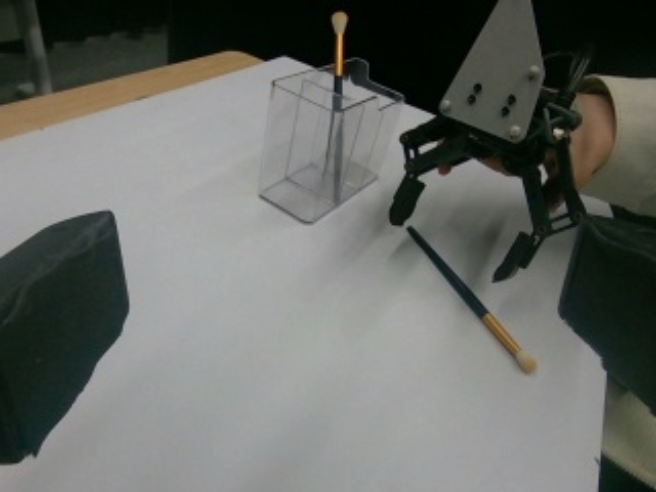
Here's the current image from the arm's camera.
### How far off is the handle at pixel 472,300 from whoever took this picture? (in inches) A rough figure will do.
13in

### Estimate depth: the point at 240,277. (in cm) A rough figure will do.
31cm

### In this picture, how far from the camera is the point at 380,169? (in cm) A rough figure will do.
45cm

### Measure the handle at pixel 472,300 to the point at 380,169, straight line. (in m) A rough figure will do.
0.17m

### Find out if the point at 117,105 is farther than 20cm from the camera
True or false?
True

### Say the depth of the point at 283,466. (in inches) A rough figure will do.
9in

